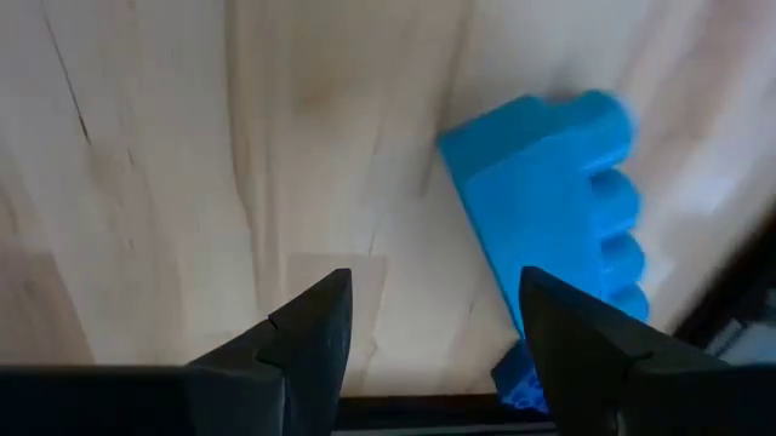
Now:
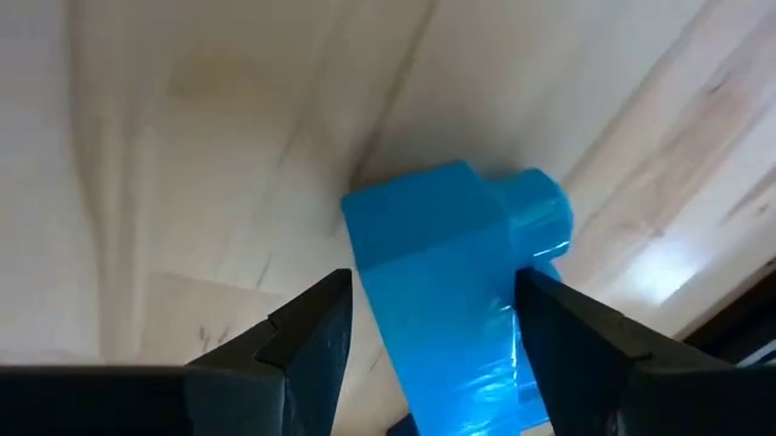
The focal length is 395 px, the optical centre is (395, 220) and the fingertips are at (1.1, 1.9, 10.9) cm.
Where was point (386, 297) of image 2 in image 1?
[485, 207]
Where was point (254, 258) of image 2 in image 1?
[364, 227]
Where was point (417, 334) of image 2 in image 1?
[517, 231]
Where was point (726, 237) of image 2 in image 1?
[765, 132]
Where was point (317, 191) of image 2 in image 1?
[408, 154]
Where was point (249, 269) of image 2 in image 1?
[361, 238]
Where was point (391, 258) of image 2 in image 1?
[488, 167]
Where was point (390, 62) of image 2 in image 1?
[452, 30]
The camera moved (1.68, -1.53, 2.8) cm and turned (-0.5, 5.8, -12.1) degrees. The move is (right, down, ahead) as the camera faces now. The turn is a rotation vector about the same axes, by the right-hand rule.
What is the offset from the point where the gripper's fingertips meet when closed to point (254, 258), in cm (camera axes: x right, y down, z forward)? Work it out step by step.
Same point in image 1: (364, 227)
Lens distortion: small
With the camera's turn undone = (364, 227) rotated by (0.5, -5.8, 12.1) degrees = (323, 213)
Parallax in x = 323 - 254 = 69 px
Pixels from centre = 323 - 395 = -72 px
Depth = (focal length * move right - pixels from centre * move ahead) / parallax = (395 * 1.68 - (-72) * 2.8) / 69 = (663.6 - (-201.6)) / 69 = 865.2 / 69 = 12.5 cm
Right of the camera = (x - centre x) * depth / focal length = (254 - 395) * 12.5 / 395 = -4.5 cm
Down from the camera = (y - centre y) * depth / focal length = (258 - 220) * 12.5 / 395 = 1.2 cm
From the fingertips = (right, down, depth) - fingertips = (-4.5, 1.2, 12.5) - (1.1, 1.9, 10.9) = (-5.6, -0.7, 1.6) cm
Is that point where the fingertips would close? no
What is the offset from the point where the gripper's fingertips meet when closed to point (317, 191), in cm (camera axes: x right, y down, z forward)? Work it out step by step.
Same point in image 1: (408, 154)
Lens distortion: small
With the camera's turn undone = (408, 154) rotated by (0.5, -5.8, 12.1) degrees = (382, 150)
Parallax in x = 382 - 317 = 65 px
Pixels from centre = 382 - 395 = -13 px
Depth = (focal length * move right - pixels from centre * move ahead) / parallax = (395 * 1.68 - (-13) * 2.8) / 65 = (663.6 - (-36.4)) / 65 = 700 / 65 = 10.8 cm
Right of the camera = (x - centre x) * depth / focal length = (317 - 395) * 10.8 / 395 = -2.1 cm
Down from the camera = (y - centre y) * depth / focal length = (191 - 220) * 10.8 / 395 = -0.8 cm
From the fingertips = (right, down, depth) - fingertips = (-2.1, -0.8, 10.8) - (1.1, 1.9, 10.9) = (-3.2, -2.7, -0.1) cm
Is that point where the fingertips would close? no
